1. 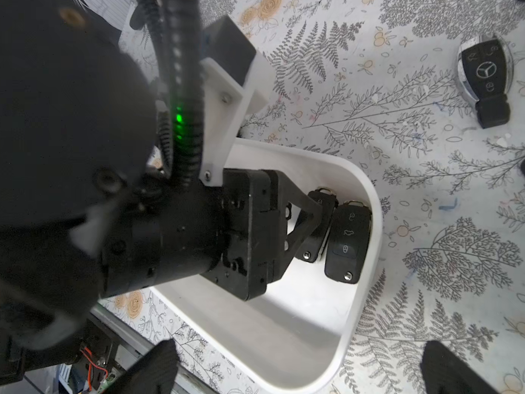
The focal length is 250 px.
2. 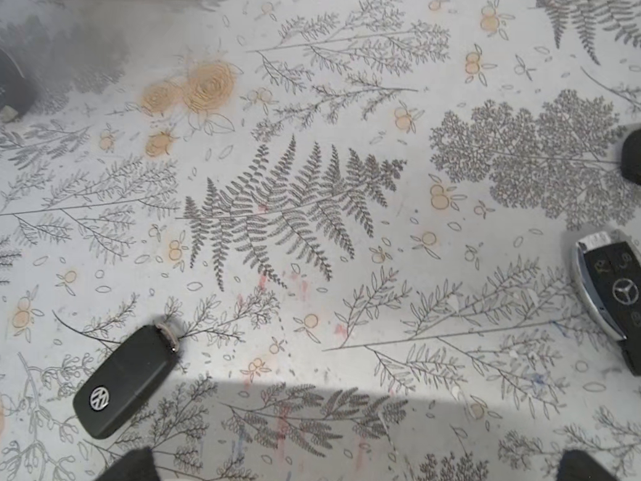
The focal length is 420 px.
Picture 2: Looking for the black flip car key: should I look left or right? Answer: left
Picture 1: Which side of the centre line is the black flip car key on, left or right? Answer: right
